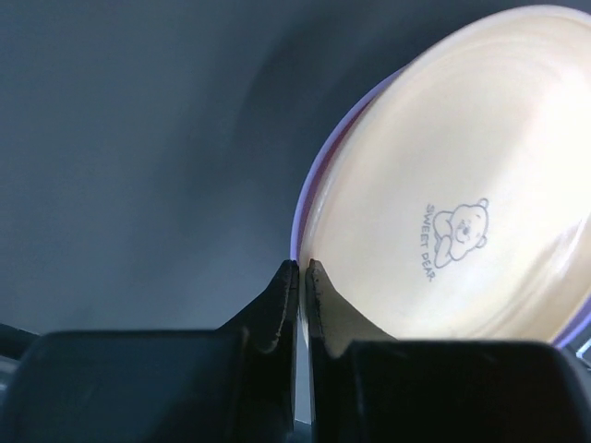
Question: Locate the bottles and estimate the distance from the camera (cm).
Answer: I can't spot any bottles.

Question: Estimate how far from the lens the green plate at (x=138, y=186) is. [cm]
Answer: The camera can't see the green plate from here.

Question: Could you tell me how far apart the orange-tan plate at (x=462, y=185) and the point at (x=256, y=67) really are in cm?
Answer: The actual distance between the orange-tan plate at (x=462, y=185) and the point at (x=256, y=67) is close to 11.6 centimeters.

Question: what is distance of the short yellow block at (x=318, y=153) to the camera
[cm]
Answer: The camera can't see the short yellow block from here.

